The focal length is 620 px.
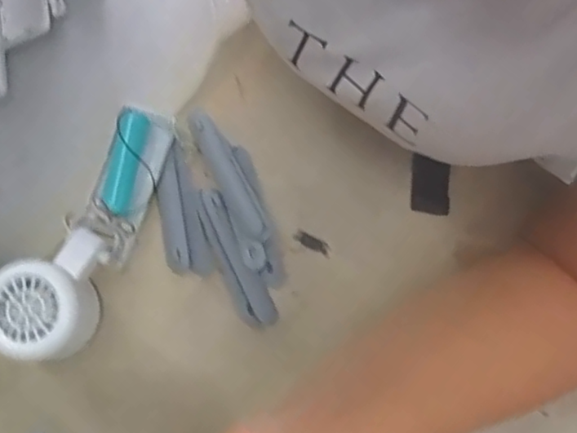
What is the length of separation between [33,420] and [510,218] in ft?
1.10

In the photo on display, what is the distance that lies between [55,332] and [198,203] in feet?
0.40

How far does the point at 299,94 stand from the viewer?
1.436 feet

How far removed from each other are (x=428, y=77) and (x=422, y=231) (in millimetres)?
145

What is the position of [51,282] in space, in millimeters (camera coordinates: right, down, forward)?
(-136, 38, 351)

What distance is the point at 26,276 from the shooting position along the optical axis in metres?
0.35

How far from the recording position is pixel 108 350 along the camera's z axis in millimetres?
409

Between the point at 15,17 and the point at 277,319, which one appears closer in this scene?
the point at 277,319

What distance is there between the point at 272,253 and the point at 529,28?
215mm

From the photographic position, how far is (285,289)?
40.7 centimetres

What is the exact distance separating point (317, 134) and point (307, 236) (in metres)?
0.07

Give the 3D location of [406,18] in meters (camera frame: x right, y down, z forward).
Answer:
(0.053, -0.088, 0.280)

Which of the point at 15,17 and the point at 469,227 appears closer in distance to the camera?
the point at 469,227

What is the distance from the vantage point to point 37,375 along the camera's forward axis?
15.77 inches

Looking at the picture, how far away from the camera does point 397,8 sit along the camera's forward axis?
11.00 inches

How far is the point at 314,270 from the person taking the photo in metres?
0.41

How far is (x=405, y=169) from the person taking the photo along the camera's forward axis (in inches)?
16.73

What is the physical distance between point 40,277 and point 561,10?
0.29 m

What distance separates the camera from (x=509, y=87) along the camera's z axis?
0.27m

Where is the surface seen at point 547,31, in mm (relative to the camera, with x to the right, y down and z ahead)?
(101, -72, 248)
